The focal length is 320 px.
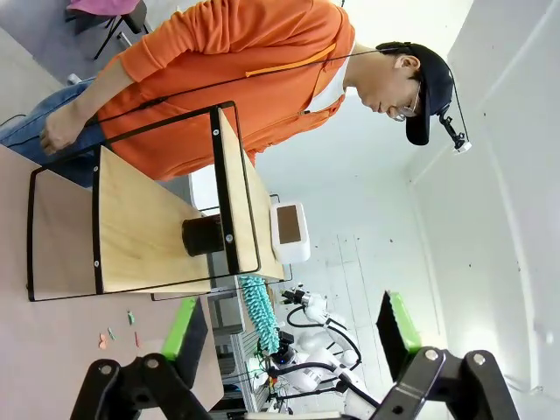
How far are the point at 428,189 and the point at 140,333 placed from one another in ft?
10.918

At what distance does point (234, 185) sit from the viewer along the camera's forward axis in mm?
362

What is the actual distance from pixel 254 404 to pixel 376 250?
2.391m

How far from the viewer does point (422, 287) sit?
3.504 metres

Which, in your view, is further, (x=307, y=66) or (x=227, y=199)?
(x=307, y=66)

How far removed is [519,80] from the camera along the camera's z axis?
4.808 ft

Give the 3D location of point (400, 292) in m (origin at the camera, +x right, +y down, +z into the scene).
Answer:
(1.436, 0.932, 3.540)

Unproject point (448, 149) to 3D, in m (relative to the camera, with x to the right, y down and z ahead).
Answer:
(1.573, -0.613, 2.646)

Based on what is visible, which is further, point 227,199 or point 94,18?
point 94,18

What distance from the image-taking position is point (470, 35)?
5.928ft

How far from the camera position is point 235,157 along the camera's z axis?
386 mm

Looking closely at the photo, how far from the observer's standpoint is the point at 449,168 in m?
2.704

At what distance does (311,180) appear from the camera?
12.627 ft

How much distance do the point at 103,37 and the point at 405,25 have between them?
247.6 centimetres

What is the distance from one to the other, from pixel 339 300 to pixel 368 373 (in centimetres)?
98.8

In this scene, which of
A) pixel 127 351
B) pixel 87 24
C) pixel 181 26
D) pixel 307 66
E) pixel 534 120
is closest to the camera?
pixel 181 26

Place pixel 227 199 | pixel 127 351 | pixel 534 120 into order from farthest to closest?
1. pixel 534 120
2. pixel 127 351
3. pixel 227 199

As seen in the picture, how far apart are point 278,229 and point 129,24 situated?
7.620ft

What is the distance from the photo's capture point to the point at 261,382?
2.035 m

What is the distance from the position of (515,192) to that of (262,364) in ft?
7.155

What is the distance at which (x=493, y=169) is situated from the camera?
198.4cm

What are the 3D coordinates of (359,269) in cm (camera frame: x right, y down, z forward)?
(94.1, 64.7, 367.1)

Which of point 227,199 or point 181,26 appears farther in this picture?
point 181,26
